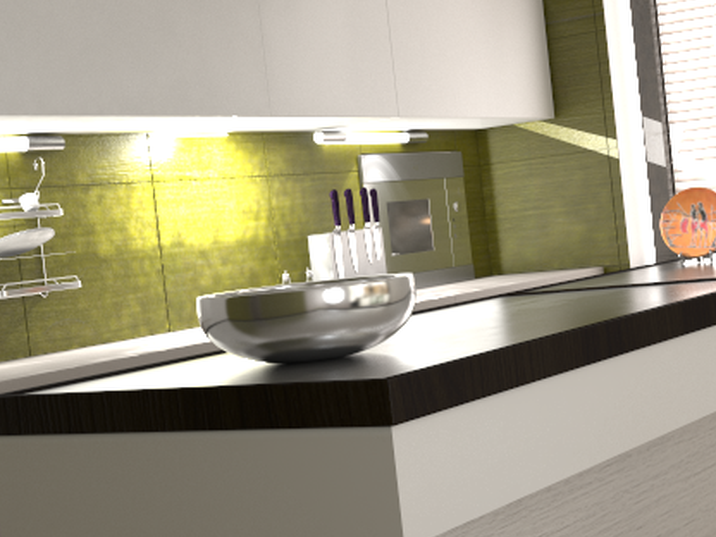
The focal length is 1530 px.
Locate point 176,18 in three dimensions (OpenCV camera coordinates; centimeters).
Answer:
(-45, -62, 377)

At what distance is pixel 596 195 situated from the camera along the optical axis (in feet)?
17.8

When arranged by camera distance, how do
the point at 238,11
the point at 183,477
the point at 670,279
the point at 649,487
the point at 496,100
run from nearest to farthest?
the point at 183,477, the point at 649,487, the point at 670,279, the point at 238,11, the point at 496,100

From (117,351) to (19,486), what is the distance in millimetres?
1508

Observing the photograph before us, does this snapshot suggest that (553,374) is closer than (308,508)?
No

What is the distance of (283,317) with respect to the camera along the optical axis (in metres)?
2.02

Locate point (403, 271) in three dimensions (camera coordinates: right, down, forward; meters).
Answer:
(0.15, 0.01, 5.16)

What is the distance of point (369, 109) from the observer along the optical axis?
4.47m

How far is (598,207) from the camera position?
5.43 metres

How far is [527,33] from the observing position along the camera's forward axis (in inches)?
211

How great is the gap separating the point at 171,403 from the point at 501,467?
1.39 feet

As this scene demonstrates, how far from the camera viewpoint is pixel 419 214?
5.27 meters

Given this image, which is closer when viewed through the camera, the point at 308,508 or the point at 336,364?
the point at 308,508

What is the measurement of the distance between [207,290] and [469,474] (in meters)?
2.53

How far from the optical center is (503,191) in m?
5.64

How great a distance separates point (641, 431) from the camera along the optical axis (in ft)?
7.51

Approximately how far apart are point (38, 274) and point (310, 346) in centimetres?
187

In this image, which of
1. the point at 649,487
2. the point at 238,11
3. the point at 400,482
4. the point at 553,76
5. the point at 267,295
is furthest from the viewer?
the point at 553,76

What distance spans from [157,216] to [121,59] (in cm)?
66

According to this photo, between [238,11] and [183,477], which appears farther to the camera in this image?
[238,11]

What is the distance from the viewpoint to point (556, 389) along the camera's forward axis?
2.07 meters

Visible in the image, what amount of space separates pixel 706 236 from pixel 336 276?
3.93 feet

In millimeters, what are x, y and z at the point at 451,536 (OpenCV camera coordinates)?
(136, 388, 2204)
